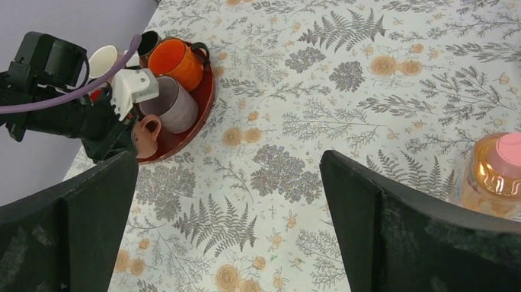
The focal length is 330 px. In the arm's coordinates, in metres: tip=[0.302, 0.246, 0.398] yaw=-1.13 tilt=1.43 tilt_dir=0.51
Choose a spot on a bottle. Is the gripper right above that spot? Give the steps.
Bottle: pixel (503, 176)
Spot straight below the gripper: (350, 263)
Offset right in the picture ≈ 0.155 m
Offset up in the picture ≈ 0.038 m
Picture right, in the arm's axes = (cos(yaw), sin(yaw)) = (cos(-1.13), sin(-1.13)) = (0.427, -0.904)
Picture up, in the arm's axes = (-sin(yaw), cos(yaw)) = (0.904, 0.427)
Move = offset right × picture right + offset up × picture up = 0.155 × (0.427, -0.904) + 0.038 × (0.904, 0.427) = (0.101, -0.124) m
Target = tip + move = (0.302, 0.246) + (0.101, -0.124) = (0.403, 0.122) m
Distance to move = √(0.101² + (-0.124)²) = 0.160 m
Lined up (within 0.02 m)? 0.160 ≥ 0.02, so no
